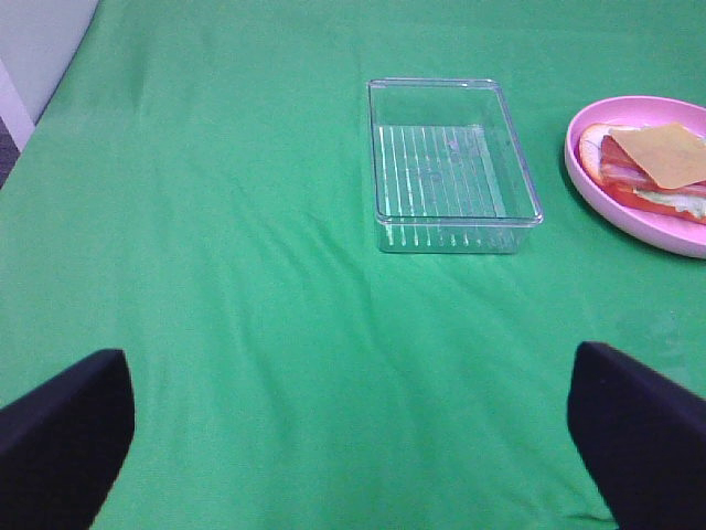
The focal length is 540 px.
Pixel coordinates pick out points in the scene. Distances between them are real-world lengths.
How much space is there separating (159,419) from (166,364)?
0.040 meters

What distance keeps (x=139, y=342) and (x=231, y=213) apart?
0.457 feet

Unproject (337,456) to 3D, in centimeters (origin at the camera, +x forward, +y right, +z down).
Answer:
(35.6, -0.9, 14.0)

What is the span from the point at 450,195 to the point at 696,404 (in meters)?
0.431

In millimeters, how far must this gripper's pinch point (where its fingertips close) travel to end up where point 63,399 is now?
56

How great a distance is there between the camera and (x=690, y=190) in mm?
491

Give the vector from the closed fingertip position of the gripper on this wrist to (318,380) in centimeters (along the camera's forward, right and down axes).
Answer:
(26.8, -2.3, 6.8)

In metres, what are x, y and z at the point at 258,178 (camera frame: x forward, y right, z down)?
(0.518, -0.088, -0.059)

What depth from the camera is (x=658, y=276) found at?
0.464 metres

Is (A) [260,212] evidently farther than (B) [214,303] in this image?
Yes

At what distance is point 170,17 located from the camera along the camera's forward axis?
2.282ft

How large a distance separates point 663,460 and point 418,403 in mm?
302

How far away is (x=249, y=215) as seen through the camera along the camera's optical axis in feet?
1.597

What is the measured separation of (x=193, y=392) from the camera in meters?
0.380

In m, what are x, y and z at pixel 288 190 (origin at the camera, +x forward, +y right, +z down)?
(0.510, -0.058, -0.047)

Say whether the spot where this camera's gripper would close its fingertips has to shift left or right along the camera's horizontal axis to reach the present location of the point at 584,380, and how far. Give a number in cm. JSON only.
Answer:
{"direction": "right", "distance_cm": 4.9}

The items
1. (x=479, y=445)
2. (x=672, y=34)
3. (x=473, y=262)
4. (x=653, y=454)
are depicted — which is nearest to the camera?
(x=653, y=454)

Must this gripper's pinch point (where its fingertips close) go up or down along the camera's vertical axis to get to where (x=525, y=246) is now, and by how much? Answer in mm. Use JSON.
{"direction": "up", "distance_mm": 26}

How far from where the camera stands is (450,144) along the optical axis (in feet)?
1.849

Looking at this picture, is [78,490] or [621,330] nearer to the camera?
[78,490]

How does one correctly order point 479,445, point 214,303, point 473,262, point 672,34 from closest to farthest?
point 479,445 → point 214,303 → point 473,262 → point 672,34

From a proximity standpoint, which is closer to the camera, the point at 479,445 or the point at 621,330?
the point at 479,445

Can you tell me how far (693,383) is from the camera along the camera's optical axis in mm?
402

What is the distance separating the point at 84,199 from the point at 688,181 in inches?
21.32

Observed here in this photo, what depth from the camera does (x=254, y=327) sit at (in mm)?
414

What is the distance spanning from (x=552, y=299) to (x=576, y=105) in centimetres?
27.8

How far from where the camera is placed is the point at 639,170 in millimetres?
503
